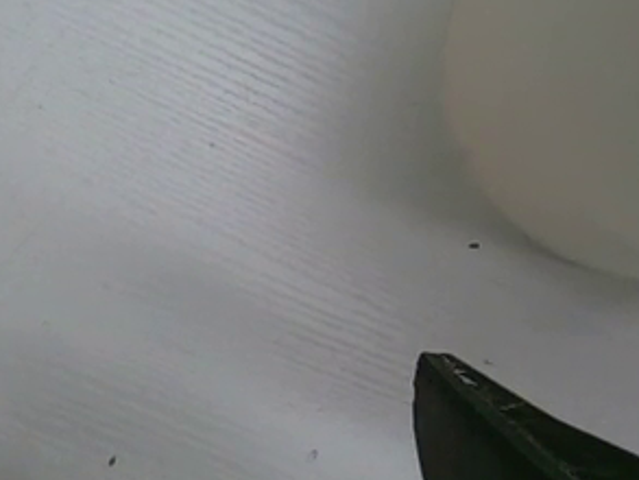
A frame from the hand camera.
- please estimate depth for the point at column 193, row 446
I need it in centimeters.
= 31.2
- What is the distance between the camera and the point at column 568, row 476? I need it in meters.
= 0.093
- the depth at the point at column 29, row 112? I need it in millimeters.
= 307
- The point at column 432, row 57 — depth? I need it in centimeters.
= 33.7
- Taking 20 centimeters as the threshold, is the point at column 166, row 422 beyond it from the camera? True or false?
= true
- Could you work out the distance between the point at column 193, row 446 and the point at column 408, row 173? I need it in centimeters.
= 13.0
